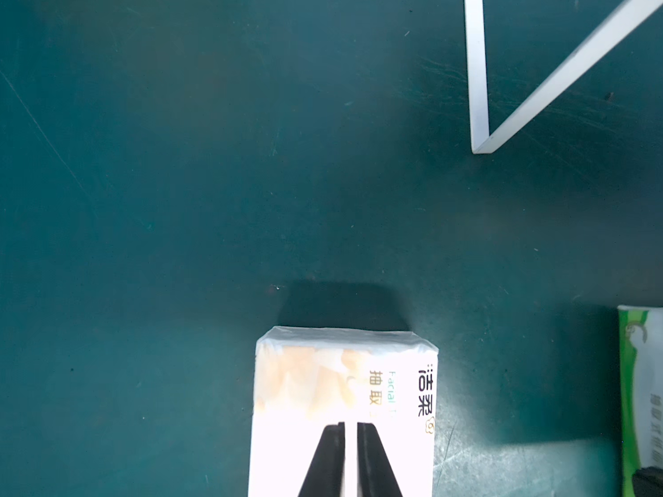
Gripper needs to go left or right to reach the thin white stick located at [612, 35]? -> right
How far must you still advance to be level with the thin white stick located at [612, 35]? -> 5.1cm
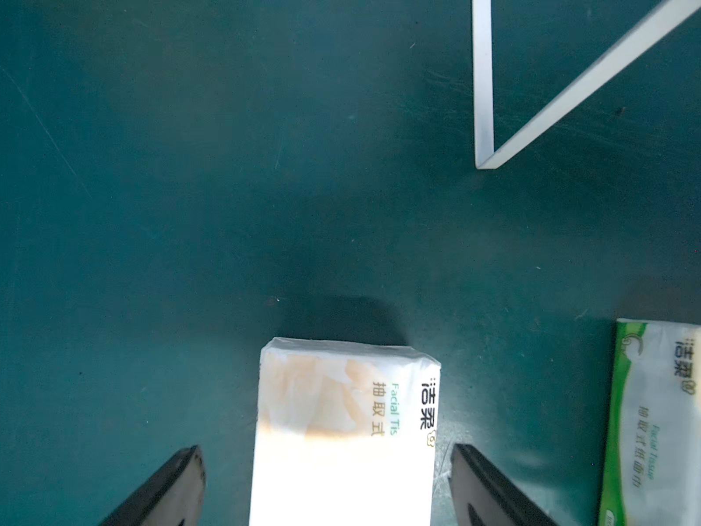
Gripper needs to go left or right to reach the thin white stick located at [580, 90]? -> right
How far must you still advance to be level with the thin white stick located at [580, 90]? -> 6.8cm
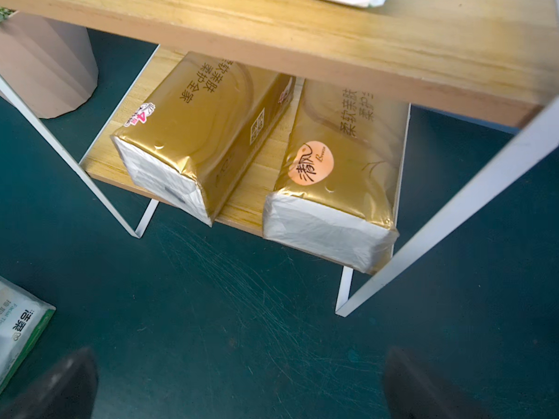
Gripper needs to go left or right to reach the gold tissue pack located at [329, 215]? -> right
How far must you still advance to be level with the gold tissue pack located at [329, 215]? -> 10.9cm
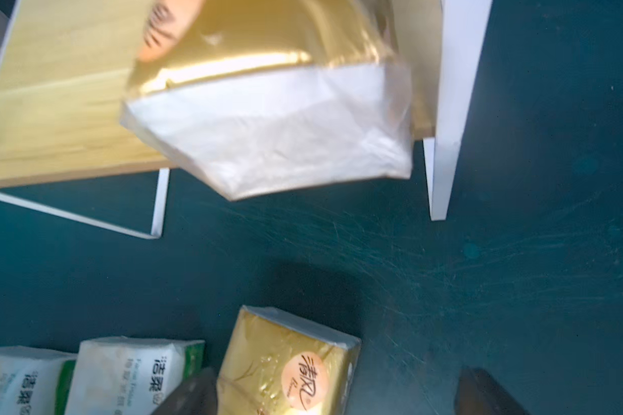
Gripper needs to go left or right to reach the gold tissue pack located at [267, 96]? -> left
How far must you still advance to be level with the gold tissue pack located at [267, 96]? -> 2.9cm
